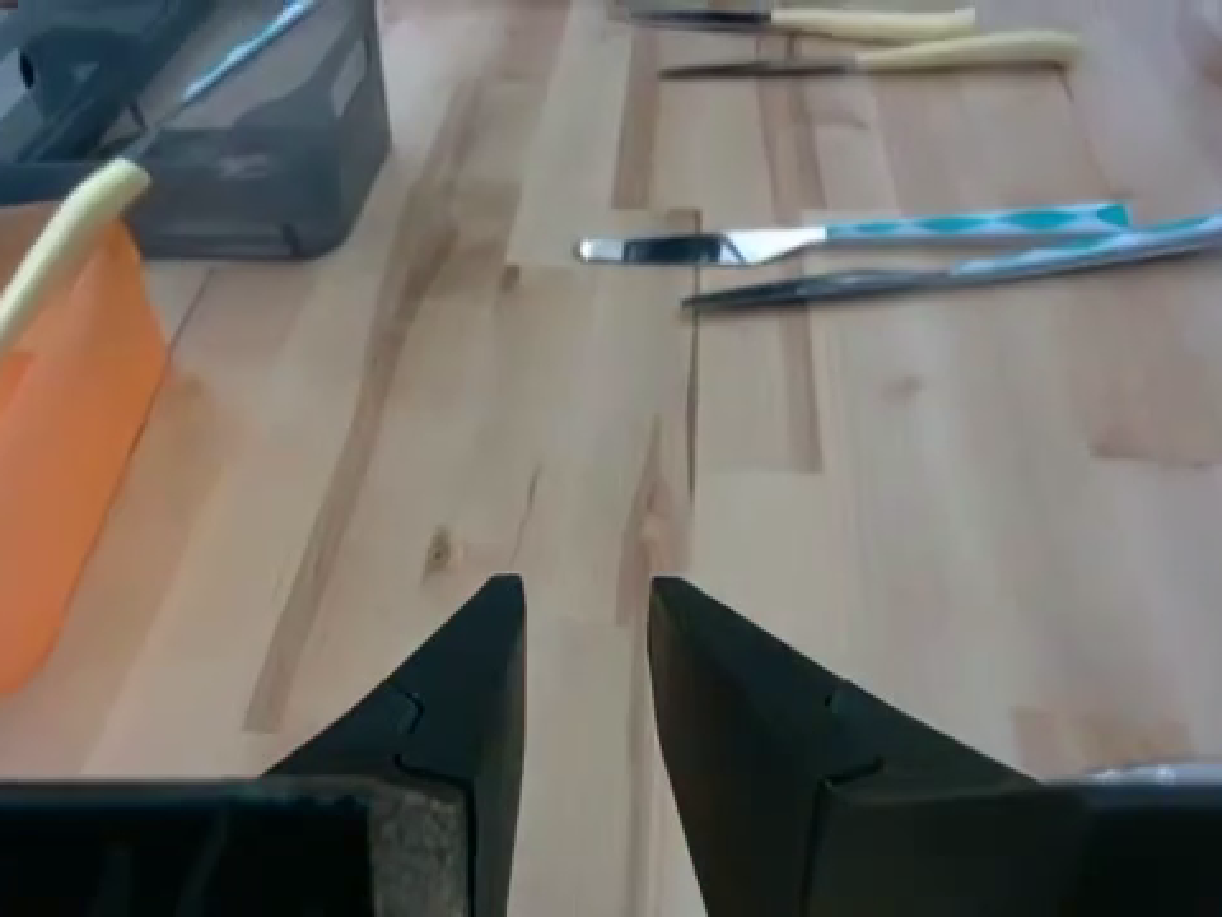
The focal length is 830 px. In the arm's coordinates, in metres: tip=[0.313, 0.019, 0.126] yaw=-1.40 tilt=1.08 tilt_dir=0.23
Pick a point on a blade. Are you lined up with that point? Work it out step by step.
Blade: at (747, 245)
Where the gripper would land if it went straight down: (609, 892)
Offset right in the image ~ 0.080 m
Offset up in the image ~ 0.257 m
Image right, in the arm's axes = (cos(yaw), sin(yaw)) = (cos(-1.40), sin(-1.40)) = (0.170, -0.985)
Image up, in the arm's axes = (-sin(yaw), cos(yaw)) = (0.985, 0.170)
Move = offset right * image right + offset up * image up = 0.080 * (0.170, -0.985) + 0.257 * (0.985, 0.170) = (0.267, -0.035) m
Goal = tip + move = (0.313, 0.019) + (0.267, -0.035) = (0.580, -0.016) m
Distance to move = sqrt(0.267**2 + (-0.035)**2) = 0.269 m
Lined up (within 0.02 m)? 0.269 >= 0.02, so no
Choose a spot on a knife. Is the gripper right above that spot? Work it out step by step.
Knife: at (1070, 220)
Where the gripper would land if it went straight down: (609, 892)
Offset right in the image ~ 0.211 m
Offset up in the image ~ 0.248 m
Image right, in the arm's axes = (cos(yaw), sin(yaw)) = (cos(-1.40), sin(-1.40)) = (0.170, -0.985)
Image up, in the arm's axes = (-sin(yaw), cos(yaw)) = (0.985, 0.170)
Move = offset right * image right + offset up * image up = 0.211 * (0.170, -0.985) + 0.248 * (0.985, 0.170) = (0.280, -0.166) m
Goal = tip + move = (0.313, 0.019) + (0.280, -0.166) = (0.593, -0.147) m
Distance to move = sqrt(0.280**2 + (-0.166)**2) = 0.326 m
Lined up (within 0.02 m)? 0.326 >= 0.02, so no
